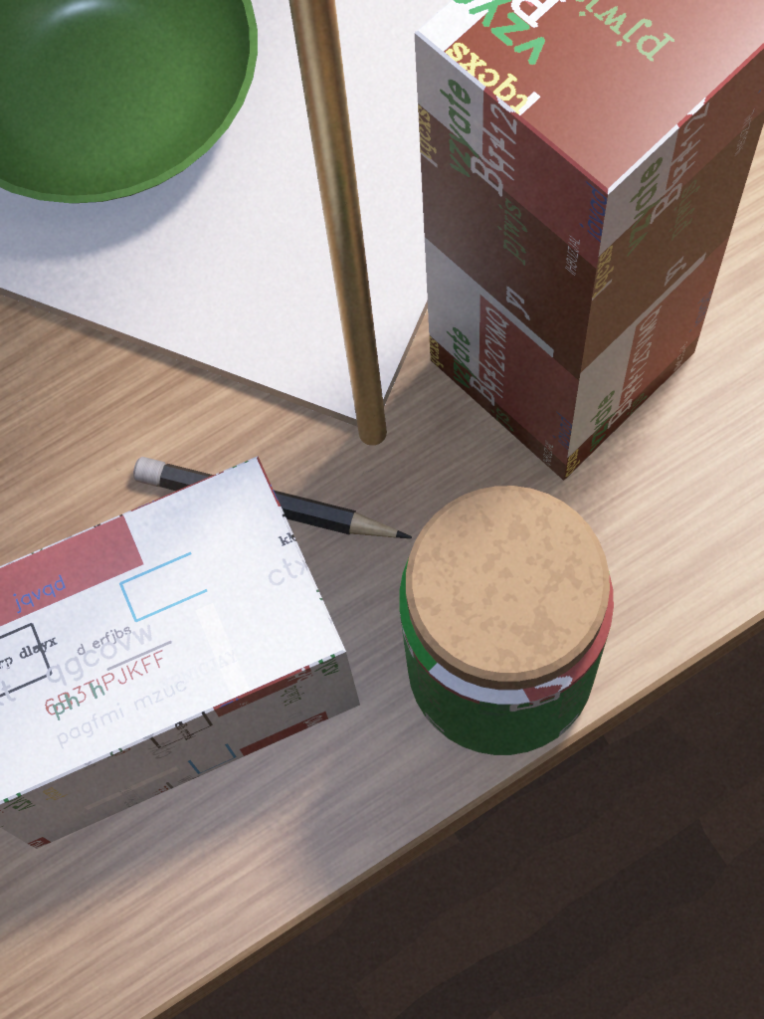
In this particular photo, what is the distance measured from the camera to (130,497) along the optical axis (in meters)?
0.62

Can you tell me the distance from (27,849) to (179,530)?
12.9cm

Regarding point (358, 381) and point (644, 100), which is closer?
point (644, 100)

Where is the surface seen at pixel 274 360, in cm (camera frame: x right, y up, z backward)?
(-3.9, 5.3, -63.1)

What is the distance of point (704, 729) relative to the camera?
1.27 metres

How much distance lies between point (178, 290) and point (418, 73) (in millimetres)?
205

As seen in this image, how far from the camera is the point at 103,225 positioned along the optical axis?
652mm

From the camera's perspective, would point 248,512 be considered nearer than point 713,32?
No

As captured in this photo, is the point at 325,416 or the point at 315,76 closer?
the point at 315,76

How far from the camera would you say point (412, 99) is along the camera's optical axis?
0.66 meters

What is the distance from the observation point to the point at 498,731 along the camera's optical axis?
54.7cm

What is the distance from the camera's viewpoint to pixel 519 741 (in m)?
0.56

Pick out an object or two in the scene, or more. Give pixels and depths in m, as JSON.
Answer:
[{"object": "box", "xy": [579, 199], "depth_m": 0.439}]

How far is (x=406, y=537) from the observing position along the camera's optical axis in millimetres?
610

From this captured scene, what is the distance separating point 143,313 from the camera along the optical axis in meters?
0.64

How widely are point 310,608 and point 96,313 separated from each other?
0.560 ft

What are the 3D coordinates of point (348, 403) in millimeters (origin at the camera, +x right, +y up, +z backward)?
(-12, 38, -625)

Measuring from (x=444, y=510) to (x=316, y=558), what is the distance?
0.12 metres
